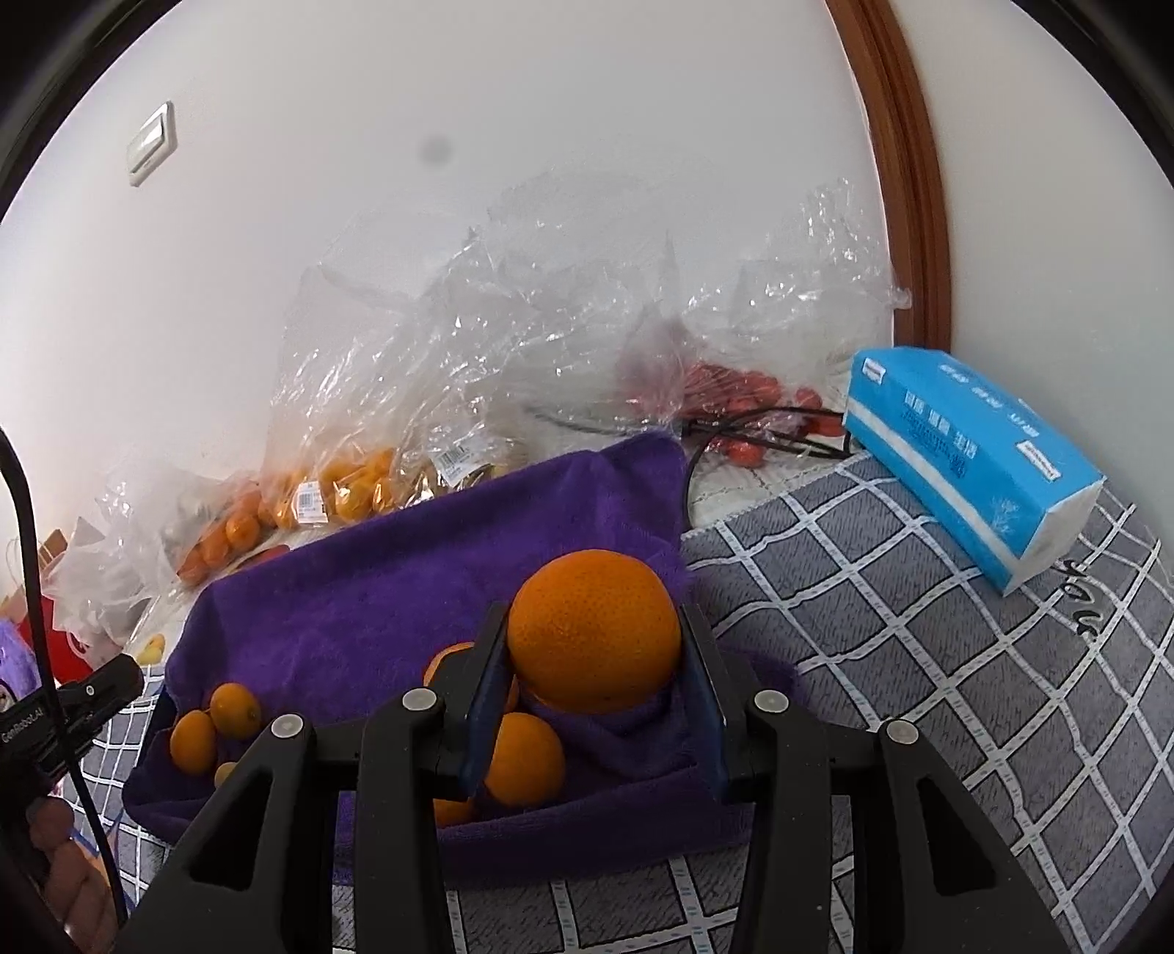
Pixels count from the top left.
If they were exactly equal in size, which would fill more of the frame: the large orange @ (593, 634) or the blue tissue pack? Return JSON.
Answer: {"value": "the large orange"}
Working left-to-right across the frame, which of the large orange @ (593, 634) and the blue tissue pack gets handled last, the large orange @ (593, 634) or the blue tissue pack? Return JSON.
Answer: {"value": "the blue tissue pack"}
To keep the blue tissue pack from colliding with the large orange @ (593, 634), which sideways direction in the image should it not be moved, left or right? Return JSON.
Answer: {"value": "left"}
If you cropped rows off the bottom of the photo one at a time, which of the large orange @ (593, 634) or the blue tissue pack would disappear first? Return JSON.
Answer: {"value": "the large orange"}
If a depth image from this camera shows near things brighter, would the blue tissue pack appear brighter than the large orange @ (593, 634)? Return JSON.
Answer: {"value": "no"}
